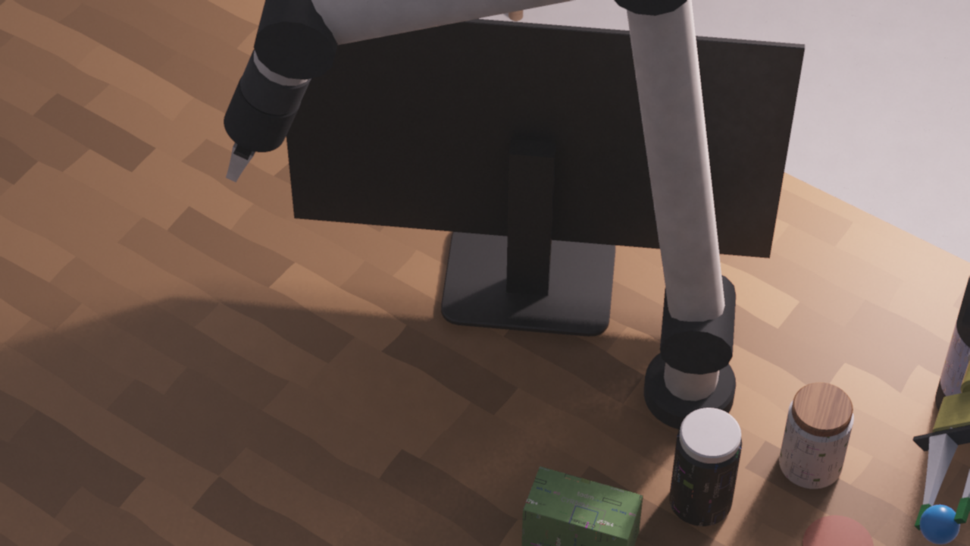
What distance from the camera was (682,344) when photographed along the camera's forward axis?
2.619 metres

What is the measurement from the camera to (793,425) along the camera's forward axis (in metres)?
2.619

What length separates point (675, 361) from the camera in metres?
2.647

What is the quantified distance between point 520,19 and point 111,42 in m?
1.166

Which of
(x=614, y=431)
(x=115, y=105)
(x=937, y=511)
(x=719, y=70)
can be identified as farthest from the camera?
(x=115, y=105)

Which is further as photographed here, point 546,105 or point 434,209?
point 434,209

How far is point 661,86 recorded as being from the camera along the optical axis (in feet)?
7.548

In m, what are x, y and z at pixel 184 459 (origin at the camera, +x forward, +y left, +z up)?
(2.713, 0.371, -0.231)

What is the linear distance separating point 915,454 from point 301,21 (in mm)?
976

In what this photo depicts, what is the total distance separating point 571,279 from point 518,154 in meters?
0.281

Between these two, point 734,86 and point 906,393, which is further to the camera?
point 906,393

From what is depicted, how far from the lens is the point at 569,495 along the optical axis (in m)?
2.586

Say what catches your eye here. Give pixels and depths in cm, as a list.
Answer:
- ball (939,525): 220.3 cm

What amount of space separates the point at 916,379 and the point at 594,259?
446mm

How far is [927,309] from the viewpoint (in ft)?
9.403

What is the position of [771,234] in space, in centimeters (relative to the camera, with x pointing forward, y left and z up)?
(276.3, -36.0, 4.8)

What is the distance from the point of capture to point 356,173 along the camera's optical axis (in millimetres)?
2754

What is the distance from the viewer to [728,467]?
2561 millimetres
